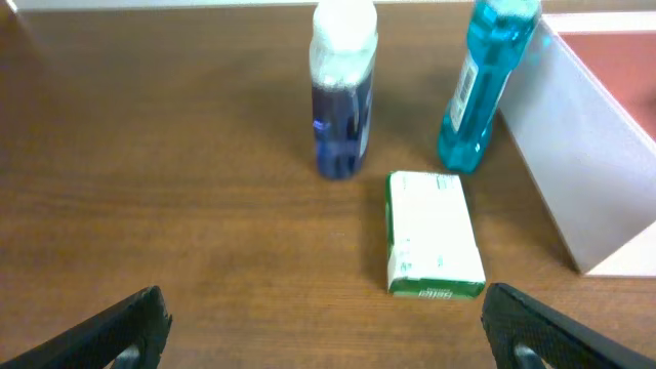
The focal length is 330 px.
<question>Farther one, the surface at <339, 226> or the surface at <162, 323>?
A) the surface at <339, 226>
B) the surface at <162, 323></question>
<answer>A</answer>
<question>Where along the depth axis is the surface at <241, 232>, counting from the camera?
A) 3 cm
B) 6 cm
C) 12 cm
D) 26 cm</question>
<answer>D</answer>
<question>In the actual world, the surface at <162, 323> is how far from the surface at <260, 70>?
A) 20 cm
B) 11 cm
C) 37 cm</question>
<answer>C</answer>
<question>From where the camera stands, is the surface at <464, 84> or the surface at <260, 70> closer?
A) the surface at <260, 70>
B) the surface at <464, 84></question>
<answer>B</answer>
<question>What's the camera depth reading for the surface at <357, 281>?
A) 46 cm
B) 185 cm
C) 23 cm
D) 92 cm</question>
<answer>C</answer>
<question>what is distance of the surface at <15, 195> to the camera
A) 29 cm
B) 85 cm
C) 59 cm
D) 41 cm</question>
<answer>A</answer>
